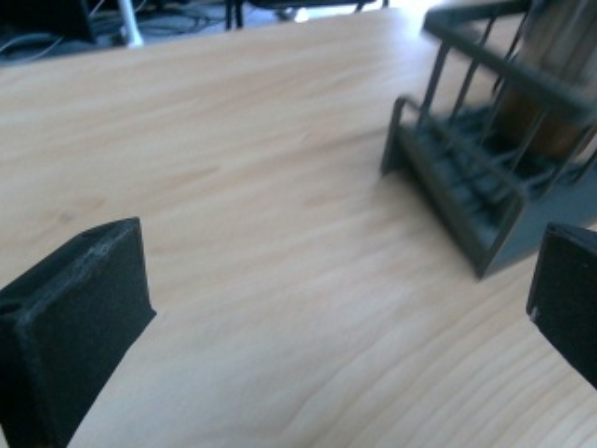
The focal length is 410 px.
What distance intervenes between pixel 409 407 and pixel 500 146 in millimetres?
147

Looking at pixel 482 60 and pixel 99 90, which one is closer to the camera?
pixel 482 60

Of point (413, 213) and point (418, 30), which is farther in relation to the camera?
point (418, 30)

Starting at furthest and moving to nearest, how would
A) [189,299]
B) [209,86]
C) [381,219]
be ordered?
[209,86] > [381,219] > [189,299]

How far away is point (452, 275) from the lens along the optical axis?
0.708ft

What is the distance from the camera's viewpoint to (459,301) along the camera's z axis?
205 mm

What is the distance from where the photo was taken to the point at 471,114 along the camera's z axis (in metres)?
0.241

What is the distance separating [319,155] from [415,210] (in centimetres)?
7.5

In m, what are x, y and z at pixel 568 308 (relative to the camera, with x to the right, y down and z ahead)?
(0.055, 0.017, 0.081)

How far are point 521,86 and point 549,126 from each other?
0.172 feet

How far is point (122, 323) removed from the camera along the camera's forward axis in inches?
3.15

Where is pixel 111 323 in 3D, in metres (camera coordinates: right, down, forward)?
(-0.035, 0.019, 0.076)

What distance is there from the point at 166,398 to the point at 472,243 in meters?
0.165

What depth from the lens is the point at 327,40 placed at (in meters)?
0.406

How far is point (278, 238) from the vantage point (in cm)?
22.8

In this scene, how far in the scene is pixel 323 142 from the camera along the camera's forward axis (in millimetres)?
289

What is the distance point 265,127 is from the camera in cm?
29.8
